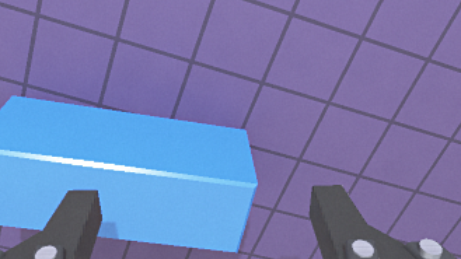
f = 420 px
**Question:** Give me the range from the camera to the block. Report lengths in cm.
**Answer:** 13.8 cm

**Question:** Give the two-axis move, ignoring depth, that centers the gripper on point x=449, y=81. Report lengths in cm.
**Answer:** right: 10.0 cm / up: 1.0 cm

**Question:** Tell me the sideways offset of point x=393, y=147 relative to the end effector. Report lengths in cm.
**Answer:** right: 8.2 cm

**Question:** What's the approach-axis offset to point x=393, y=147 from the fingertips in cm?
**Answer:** 6.0 cm

